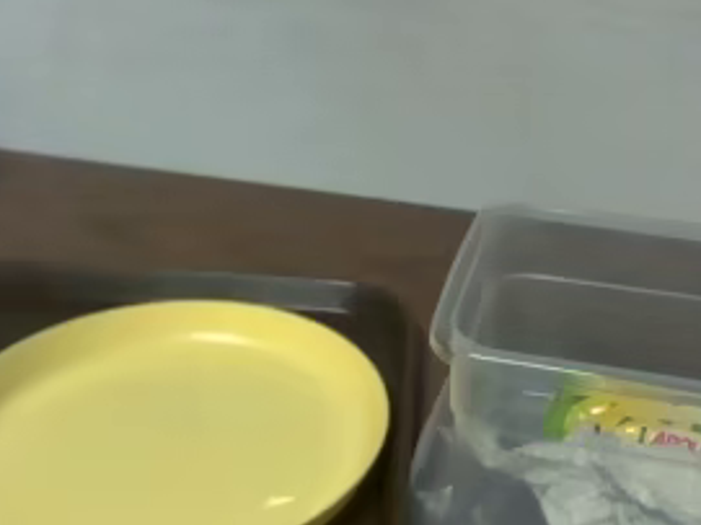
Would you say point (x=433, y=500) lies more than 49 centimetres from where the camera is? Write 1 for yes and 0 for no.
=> 0
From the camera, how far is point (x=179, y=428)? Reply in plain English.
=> About 38.7 centimetres.
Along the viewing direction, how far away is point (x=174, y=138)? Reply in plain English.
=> It's roughly 66.4 centimetres from the lens.
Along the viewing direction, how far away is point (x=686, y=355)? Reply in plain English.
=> Depth: 35.6 centimetres.
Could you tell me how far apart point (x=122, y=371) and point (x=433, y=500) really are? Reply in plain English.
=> The distance is about 17.4 centimetres.
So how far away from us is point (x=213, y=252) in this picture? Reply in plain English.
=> Close to 55.8 centimetres.
